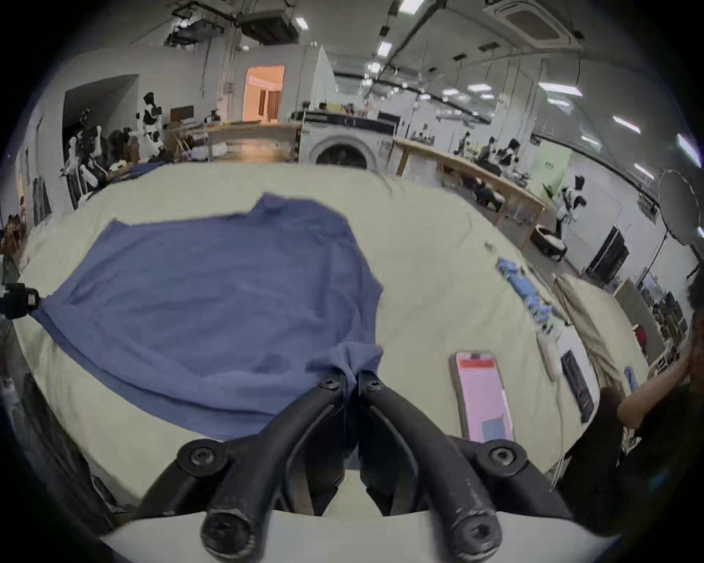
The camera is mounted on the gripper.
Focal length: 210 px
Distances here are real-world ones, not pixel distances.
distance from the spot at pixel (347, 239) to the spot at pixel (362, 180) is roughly 47.6 cm
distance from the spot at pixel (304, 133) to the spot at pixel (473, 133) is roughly 681.0 cm
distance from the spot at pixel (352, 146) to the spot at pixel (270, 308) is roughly 128.9 cm
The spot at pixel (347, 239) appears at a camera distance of 37.9 cm.
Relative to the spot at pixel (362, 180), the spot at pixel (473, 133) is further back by 410.0 cm.
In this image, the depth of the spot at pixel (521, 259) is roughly 55.9 cm.
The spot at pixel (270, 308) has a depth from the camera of 25.1 cm.
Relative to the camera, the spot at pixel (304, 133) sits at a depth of 107.7 cm.
